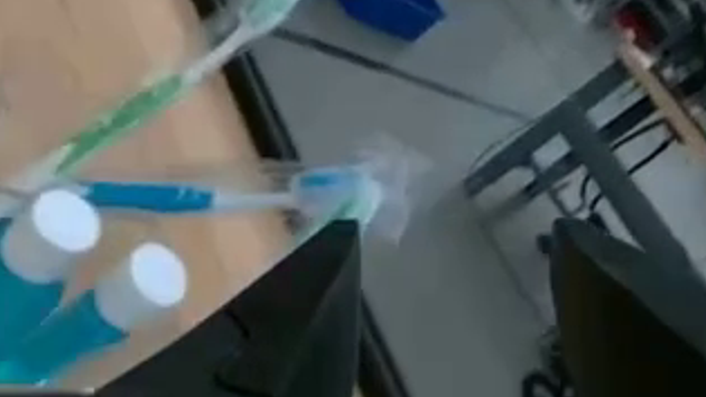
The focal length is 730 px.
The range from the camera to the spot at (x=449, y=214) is 8.5 ft.
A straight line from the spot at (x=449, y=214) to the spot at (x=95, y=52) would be 7.3 ft long.
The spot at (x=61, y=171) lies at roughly 0.9 ft from the camera.
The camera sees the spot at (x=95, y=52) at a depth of 1.4 ft.
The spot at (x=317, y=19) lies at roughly 9.1 ft from the camera.
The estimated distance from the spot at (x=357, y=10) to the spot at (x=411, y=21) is 1.0 ft.
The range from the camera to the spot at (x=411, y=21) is 10.5 ft.
